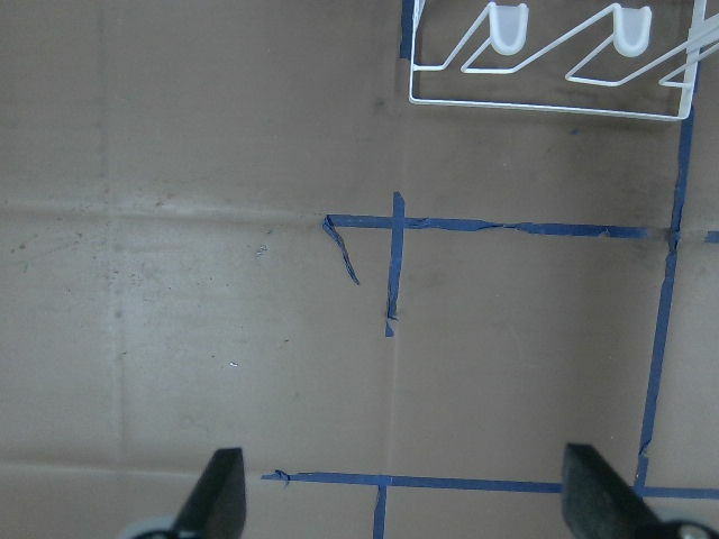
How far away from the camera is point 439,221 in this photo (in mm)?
451

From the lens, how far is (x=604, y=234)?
1.478ft

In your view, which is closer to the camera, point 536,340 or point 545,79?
point 545,79

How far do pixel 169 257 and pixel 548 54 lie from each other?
1.195ft

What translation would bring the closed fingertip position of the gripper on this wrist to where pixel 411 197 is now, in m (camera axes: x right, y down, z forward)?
(0.031, -0.120, 0.288)

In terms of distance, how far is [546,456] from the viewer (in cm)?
48.2

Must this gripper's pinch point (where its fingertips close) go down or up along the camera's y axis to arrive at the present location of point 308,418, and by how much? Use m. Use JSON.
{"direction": "down", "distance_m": 0.079}

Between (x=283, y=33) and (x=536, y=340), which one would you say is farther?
(x=536, y=340)

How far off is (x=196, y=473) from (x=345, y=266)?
0.795 feet

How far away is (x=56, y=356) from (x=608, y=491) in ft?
1.602

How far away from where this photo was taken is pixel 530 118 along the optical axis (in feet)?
1.433

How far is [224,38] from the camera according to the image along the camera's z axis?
43.0cm

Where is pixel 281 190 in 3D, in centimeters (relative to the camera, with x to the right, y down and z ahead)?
(-6.9, -6.8, 44.9)

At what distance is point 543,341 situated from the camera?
18.33 inches

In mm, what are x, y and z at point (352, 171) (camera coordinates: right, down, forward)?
(-8, -84, 445)

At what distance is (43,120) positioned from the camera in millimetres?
442

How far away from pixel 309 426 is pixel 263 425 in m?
0.042

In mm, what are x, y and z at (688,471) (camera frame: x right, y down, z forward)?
(303, 187, 482)

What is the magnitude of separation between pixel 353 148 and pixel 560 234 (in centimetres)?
19.2

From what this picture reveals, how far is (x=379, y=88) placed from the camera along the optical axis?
435 millimetres

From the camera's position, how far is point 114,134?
1.453 feet

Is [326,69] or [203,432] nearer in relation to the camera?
[326,69]

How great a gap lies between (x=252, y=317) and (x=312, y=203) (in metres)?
0.115

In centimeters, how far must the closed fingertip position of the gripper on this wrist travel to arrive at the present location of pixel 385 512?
37.4

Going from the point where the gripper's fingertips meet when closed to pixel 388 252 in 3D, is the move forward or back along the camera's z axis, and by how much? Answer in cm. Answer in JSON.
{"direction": "forward", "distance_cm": 29.5}
